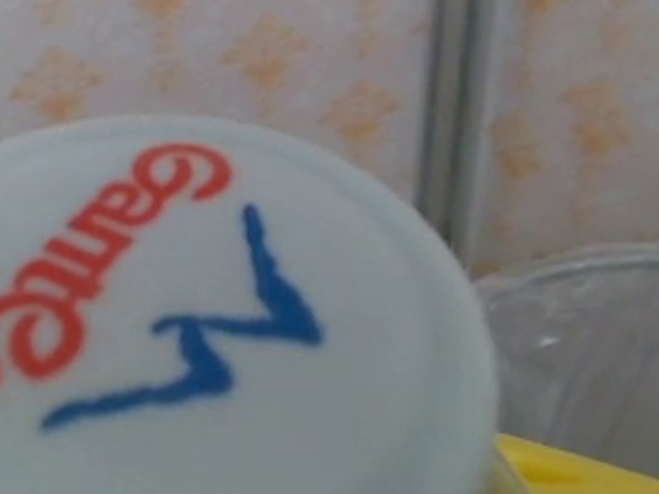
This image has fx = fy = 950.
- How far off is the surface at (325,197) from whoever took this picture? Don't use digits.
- Eight centimetres.
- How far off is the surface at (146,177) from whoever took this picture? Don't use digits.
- Eight centimetres.
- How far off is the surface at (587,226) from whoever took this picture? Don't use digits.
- Sixty-two centimetres.
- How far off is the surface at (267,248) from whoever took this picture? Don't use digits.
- Eight centimetres.
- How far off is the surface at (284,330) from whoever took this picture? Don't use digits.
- Seven centimetres.
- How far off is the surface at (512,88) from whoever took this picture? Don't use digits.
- Sixty-five centimetres.
